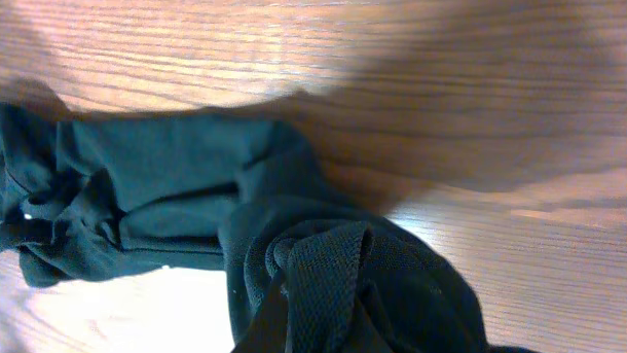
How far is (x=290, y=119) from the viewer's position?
9.96 inches

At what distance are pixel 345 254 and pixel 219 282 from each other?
27.8 cm

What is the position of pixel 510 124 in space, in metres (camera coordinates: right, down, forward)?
(0.127, -0.034, 0.215)

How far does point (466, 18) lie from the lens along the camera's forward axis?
20.3cm

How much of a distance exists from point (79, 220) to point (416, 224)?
0.276m

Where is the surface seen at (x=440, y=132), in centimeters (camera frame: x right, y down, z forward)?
(8.7, -3.0, 22.8)

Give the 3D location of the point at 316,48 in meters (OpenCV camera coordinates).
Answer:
(0.002, -0.089, 0.232)

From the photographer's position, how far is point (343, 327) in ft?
0.214

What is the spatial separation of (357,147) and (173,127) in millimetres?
151

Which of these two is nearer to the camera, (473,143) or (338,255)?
(338,255)

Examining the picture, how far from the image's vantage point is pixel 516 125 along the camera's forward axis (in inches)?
8.44

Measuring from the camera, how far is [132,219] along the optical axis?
278 mm

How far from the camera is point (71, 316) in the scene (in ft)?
1.323

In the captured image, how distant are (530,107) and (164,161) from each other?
0.875 ft

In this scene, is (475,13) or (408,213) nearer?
(475,13)

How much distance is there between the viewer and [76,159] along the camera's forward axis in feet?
0.943

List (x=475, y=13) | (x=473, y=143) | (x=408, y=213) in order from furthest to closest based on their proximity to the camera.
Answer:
1. (x=408, y=213)
2. (x=473, y=143)
3. (x=475, y=13)

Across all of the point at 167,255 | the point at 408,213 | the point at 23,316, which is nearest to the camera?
the point at 408,213

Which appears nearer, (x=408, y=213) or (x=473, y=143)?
(x=473, y=143)

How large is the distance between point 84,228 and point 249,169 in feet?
0.527

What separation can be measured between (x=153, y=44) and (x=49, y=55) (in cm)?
11.2

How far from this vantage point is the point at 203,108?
0.269m

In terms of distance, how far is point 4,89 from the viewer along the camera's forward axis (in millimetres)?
318
